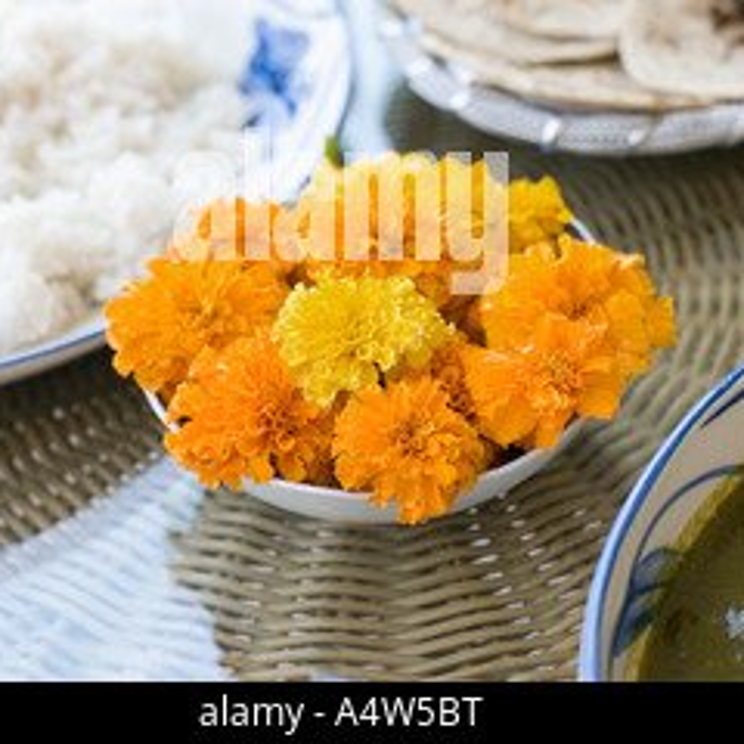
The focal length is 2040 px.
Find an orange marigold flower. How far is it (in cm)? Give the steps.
Location: (187, 314)
Endpoints: (116, 348), (280, 274)
Apparent size = √((280 − 116)² + (348 − 274)²) = 180 px
Actual size ≈ 5.0 cm
Distance = focal length × actual size / apparent size = 2040 × 5.0 / 180 = 56.7 cm
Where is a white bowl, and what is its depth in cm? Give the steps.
Location: (389, 513)
Endpoints: (162, 420), (565, 444)
Apparent size = √((565 − 162)² + (444 − 420)²) = 404 px
Actual size ≈ 11.3 cm
Distance = focal length × actual size / apparent size = 2040 × 11.3 / 404 = 57.1 cm
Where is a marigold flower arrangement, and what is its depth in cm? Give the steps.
Location: (385, 330)
Endpoints: (113, 348), (671, 305)
Apparent size = √((671 − 113)² + (348 − 305)²) = 560 px
Actual size ≈ 15.2 cm
Distance = focal length × actual size / apparent size = 2040 × 15.2 / 560 = 55.4 cm
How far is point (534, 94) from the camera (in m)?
0.692
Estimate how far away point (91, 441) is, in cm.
64.8
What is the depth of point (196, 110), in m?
0.750
